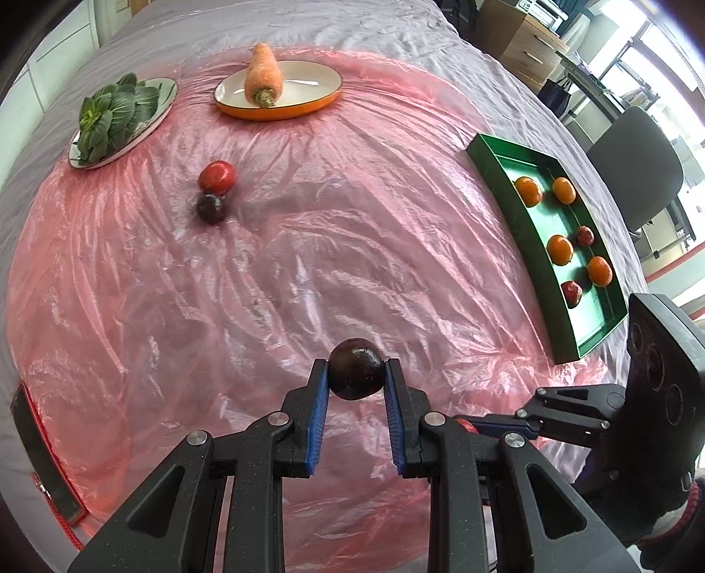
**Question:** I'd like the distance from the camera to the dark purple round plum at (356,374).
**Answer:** 107 millimetres.

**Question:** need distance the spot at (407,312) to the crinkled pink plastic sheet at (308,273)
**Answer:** 80 millimetres.

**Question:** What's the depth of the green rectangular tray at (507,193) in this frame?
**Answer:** 264 millimetres.

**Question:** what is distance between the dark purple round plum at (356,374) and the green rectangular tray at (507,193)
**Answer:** 284 millimetres.

